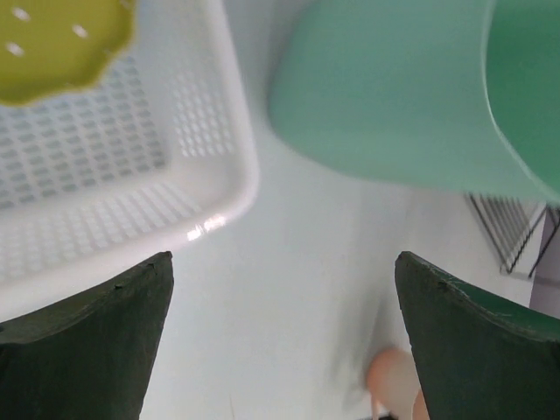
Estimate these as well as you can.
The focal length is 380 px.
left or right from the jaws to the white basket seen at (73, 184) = left
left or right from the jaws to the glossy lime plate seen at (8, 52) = left
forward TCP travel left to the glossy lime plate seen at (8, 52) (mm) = 178
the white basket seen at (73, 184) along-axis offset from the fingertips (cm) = 14.5
